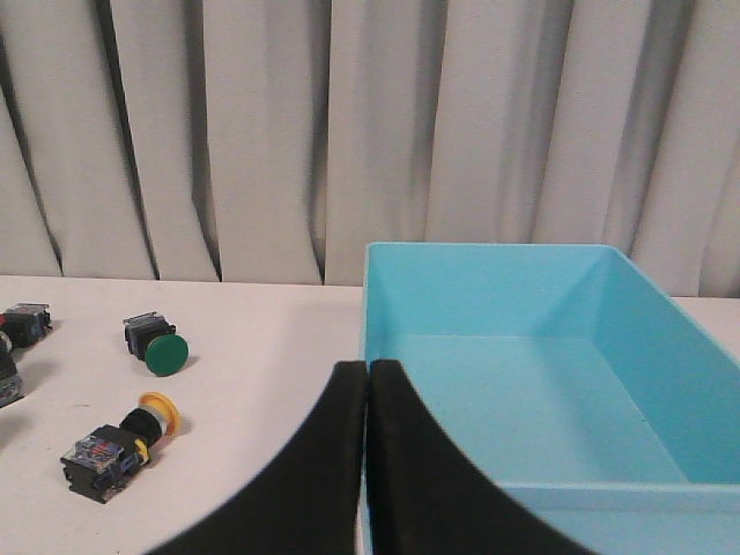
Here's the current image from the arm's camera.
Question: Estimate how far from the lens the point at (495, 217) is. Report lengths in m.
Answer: 0.639 m.

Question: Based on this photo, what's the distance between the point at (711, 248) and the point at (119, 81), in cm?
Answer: 68.1 cm.

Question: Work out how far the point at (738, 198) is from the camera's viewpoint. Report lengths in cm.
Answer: 61.4 cm.

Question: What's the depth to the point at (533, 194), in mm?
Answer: 645 mm.

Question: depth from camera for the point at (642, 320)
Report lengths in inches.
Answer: 18.7 in.

